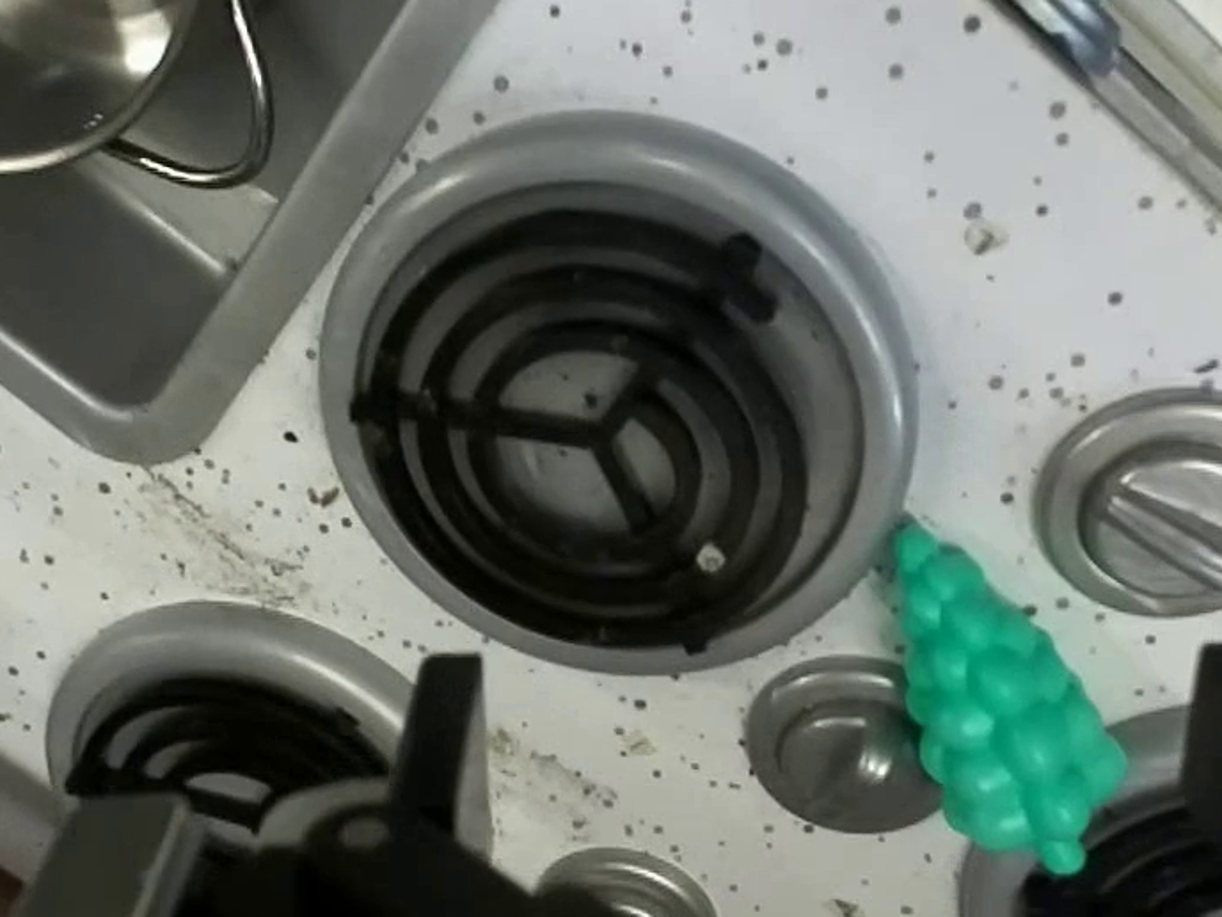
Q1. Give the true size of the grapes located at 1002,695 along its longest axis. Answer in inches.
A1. 3.3 inches

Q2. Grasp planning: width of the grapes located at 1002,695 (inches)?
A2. 1.4 inches

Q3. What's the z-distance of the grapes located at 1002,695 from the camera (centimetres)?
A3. 27.1 centimetres

